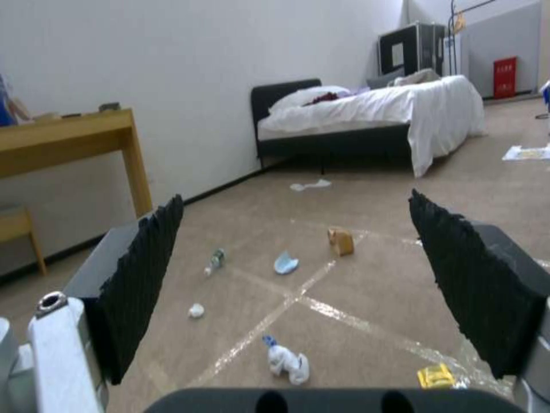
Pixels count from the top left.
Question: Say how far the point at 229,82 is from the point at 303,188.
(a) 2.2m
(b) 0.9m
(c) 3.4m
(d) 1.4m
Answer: d

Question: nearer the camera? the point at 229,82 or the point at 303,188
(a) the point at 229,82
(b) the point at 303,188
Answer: b

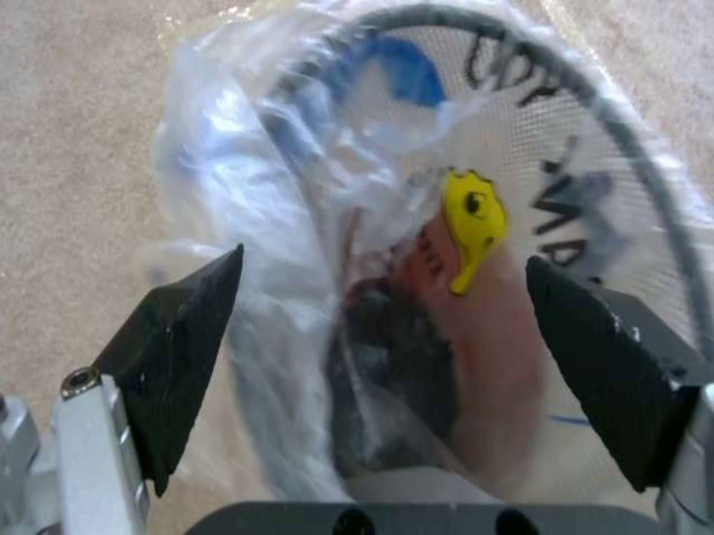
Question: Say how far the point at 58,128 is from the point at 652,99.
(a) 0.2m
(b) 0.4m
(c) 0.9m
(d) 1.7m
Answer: c

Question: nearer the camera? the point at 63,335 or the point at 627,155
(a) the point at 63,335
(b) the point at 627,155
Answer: b

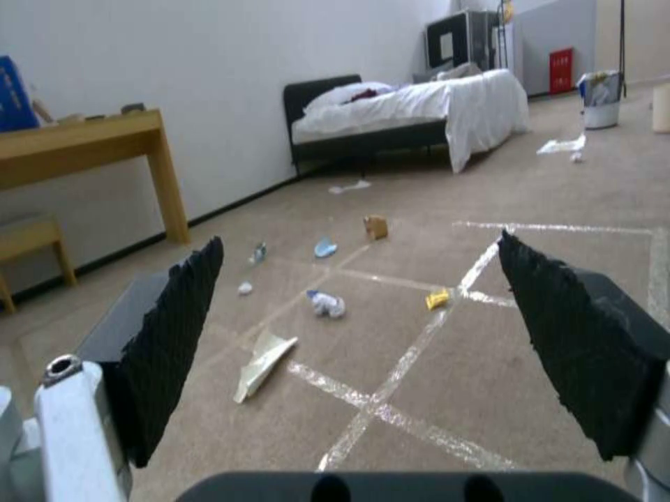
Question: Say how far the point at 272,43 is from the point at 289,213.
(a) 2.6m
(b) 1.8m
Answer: b

